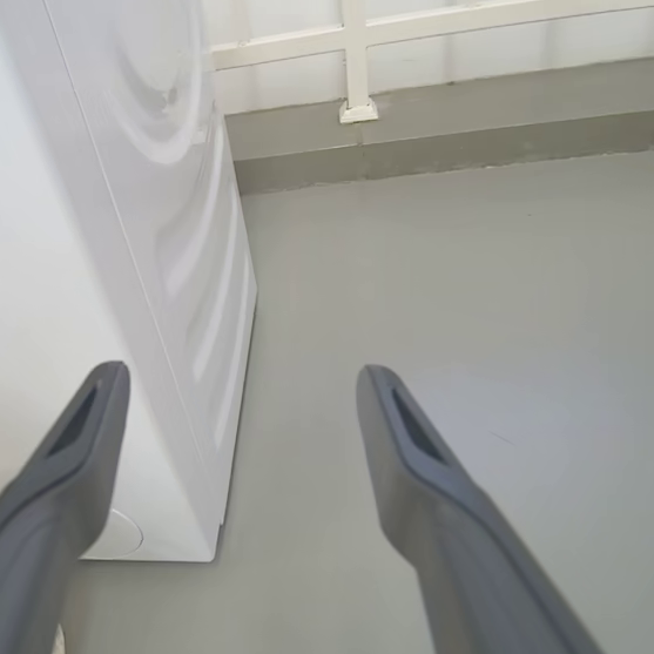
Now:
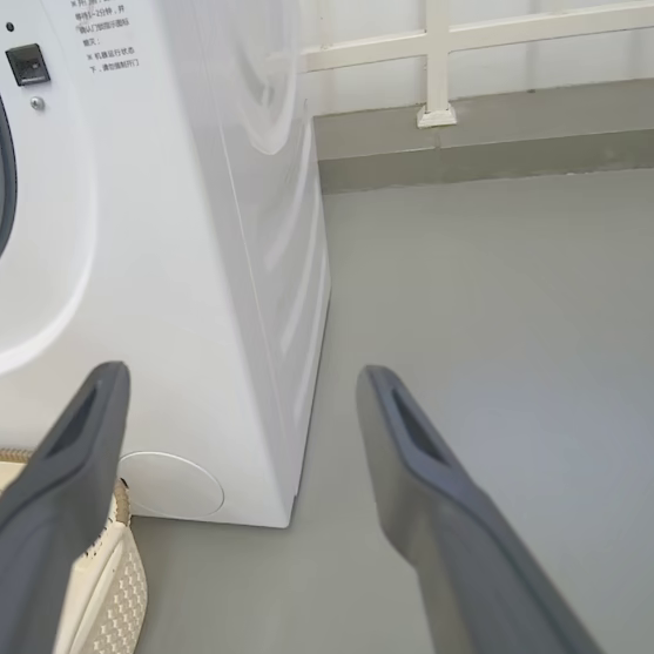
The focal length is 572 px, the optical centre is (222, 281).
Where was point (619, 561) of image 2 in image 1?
[547, 572]
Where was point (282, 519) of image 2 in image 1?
[206, 552]
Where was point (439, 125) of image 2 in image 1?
[361, 120]
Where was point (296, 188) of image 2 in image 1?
[208, 193]
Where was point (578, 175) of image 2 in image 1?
[498, 167]
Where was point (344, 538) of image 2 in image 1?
[271, 566]
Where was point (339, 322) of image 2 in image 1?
[266, 330]
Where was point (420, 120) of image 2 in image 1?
[342, 116]
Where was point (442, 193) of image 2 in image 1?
[367, 189]
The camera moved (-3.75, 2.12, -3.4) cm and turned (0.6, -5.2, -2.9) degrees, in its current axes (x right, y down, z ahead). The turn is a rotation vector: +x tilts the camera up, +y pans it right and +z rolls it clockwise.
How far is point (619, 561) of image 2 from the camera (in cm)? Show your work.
In image 1: (547, 572)
Lens distortion: too large to triangulate
Depth ~ 44.9 cm
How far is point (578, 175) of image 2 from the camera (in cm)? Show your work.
In image 1: (498, 167)
Lens distortion: small
With the camera's turn undone = (498, 167) rotated by (-0.6, 5.2, 2.9) degrees = (570, 184)
Disparity in y = 184 - 175 = 9 px, too small to triangulate
Depth ~ 96.7 cm
